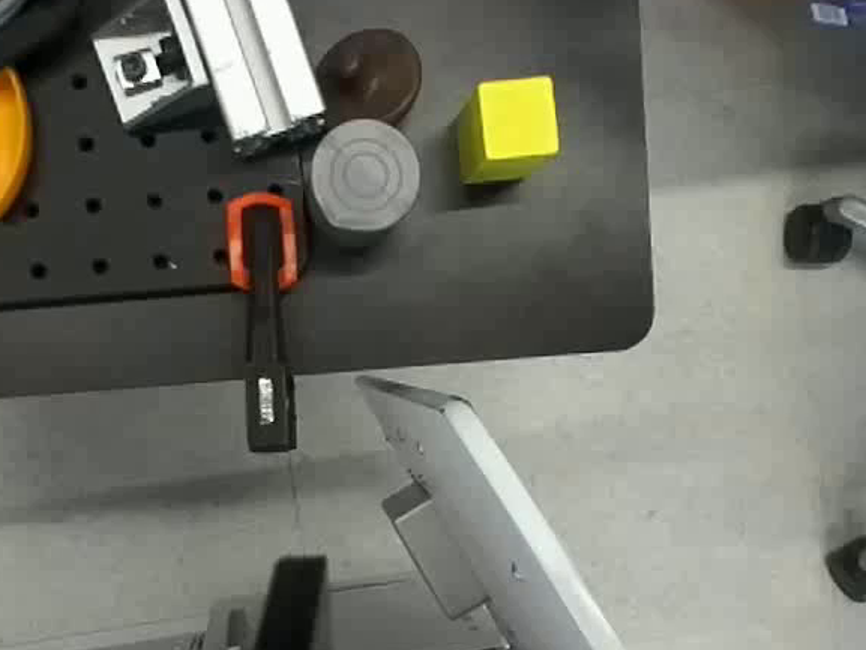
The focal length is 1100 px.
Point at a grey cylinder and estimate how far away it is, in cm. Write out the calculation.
Location: (363, 180)
Edges: (364, 119), (364, 233)
Apparent span = 233 − 119 = 114 px
True span ≈ 4.4 cm
Depth = focal length × true span ÷ apparent span = 1100 × 4.4 ÷ 114 = 42.5 cm
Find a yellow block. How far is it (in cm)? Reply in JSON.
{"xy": [509, 128], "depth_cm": 43.9}
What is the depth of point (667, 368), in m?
1.357
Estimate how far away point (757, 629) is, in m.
1.406
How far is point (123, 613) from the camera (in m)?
1.249
